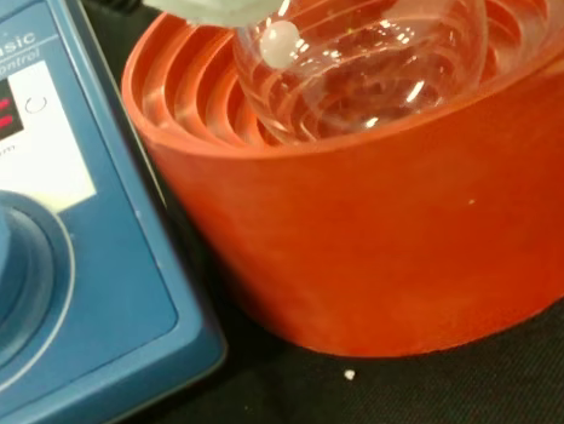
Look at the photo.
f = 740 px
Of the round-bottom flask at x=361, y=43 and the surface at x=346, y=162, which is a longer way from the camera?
The more distant is the round-bottom flask at x=361, y=43.
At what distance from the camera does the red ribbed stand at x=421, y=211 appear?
The red ribbed stand at x=421, y=211 sits about 114 mm away.
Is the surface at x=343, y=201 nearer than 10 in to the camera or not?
yes
